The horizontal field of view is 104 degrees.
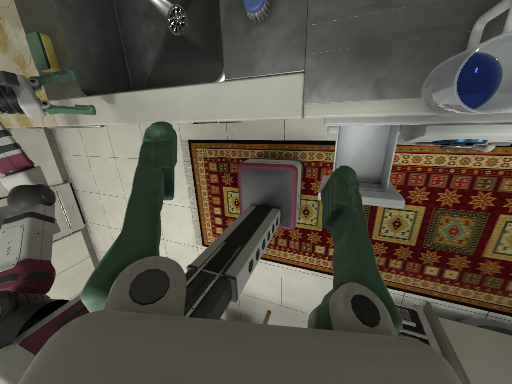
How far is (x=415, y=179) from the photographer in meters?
1.141

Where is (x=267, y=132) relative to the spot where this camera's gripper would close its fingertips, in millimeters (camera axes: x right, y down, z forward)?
(78, -387, 1232)

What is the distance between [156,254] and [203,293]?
655 millimetres

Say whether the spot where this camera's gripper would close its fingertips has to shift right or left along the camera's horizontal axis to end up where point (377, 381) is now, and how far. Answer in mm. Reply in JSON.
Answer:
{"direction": "right", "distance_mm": 23}

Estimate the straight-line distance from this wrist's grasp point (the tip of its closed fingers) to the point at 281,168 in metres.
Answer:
1.040

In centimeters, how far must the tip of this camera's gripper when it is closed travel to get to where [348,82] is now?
34.8

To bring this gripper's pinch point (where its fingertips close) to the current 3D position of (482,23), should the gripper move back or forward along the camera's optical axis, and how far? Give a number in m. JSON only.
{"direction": "forward", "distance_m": 0.133}

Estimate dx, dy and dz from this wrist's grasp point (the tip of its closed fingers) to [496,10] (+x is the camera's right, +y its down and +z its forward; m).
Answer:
(0.288, -0.199, 0.106)

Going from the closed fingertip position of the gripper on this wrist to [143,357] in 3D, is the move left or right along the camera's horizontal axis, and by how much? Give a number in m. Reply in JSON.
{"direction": "left", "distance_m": 0.019}

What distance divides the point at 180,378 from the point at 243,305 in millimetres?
2288

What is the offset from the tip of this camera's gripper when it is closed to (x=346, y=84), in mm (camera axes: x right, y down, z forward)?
(170, -183, 241)

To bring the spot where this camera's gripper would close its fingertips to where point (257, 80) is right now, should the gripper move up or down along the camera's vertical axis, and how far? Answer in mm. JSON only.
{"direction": "up", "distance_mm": 221}

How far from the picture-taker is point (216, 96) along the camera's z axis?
18.72 inches

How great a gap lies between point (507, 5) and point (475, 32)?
0.186 ft

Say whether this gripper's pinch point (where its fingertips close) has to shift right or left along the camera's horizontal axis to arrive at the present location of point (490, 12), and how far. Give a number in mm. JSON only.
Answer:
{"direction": "right", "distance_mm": 291}

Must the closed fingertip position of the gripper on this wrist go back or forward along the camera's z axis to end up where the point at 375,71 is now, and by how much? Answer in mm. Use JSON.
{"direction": "forward", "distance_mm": 220}

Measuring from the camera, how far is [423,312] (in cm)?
131.9

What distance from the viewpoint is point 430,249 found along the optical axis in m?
1.230

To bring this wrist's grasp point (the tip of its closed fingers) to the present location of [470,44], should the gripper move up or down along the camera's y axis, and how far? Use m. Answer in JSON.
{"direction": "up", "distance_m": 0.190}

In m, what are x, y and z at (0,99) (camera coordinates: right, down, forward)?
(-0.554, -0.200, 0.434)
